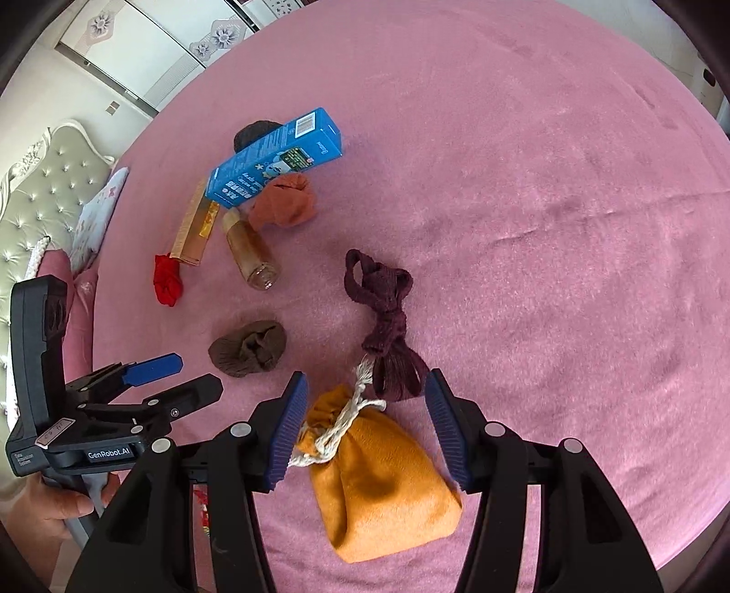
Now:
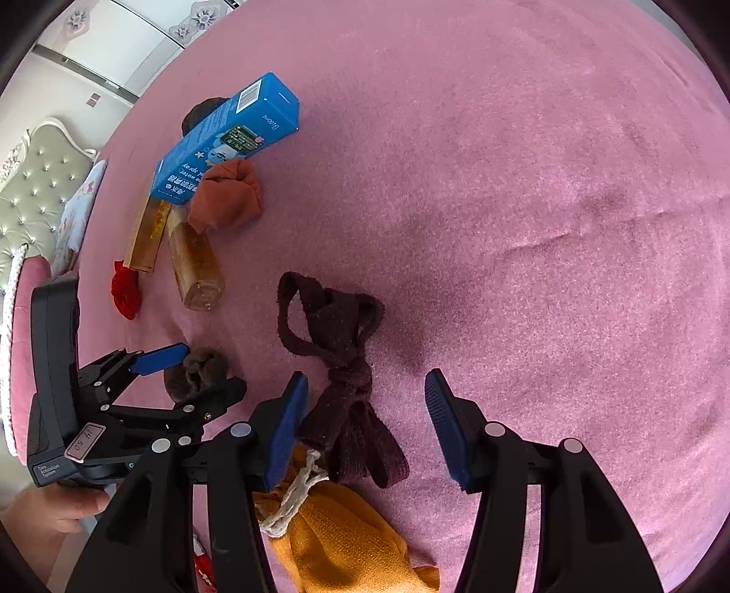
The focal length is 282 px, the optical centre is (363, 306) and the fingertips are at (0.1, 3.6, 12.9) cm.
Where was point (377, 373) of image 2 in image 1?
[409, 324]
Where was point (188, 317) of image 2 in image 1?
[240, 299]
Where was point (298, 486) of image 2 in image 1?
[350, 407]
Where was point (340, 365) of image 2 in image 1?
[387, 308]
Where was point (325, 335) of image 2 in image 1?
[377, 289]
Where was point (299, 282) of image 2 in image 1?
[359, 256]
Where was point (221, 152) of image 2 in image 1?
[277, 167]
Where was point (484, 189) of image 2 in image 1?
[479, 202]
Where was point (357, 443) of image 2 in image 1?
[398, 369]
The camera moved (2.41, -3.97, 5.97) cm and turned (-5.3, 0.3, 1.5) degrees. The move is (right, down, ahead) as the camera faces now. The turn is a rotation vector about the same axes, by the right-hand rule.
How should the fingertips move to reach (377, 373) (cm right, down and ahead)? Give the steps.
Match in image 1: (409, 324)
Lens distortion: small
Corrected for the turn = (409, 324) rotated by (5.3, -0.3, -1.5) degrees = (408, 297)
Parallax in y = 297 - 373 = -76 px
Pixels from centre = 297 - 306 = -9 px
Depth = (focal length * move down - pixels from centre * move ahead) / parallax = (282 * (-3.97) - (-9) * 5.97) / (-76) = (-1119.54 - (-53.73)) / (-76) = -1065.81 / (-76) = 14.0 cm
Right of the camera = (x - centre x) * depth / focal length = (377 - 363) * 14.0 / 282 = 0.7 cm
Down from the camera = (y - centre y) * depth / focal length = (373 - 306) * 14.0 / 282 = 3.3 cm
Offset = (right, down, depth) - fingertips = (0.7, 3.3, 14.0) - (0.1, 3.6, 12.9) = (0.6, -0.3, 1.1) cm
Between the fingers? maybe
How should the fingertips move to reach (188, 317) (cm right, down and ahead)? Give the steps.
Match in image 1: (240, 299)
Lens distortion: too large to triangulate
Depth ~ 21.2 cm
Right of the camera ~ -15.3 cm
Down from the camera ~ 1.0 cm
Offset = (right, down, depth) - fingertips = (-15.3, 1.0, 21.2) - (0.1, 3.6, 12.9) = (-15.4, -2.6, 8.3) cm
Between the fingers? no
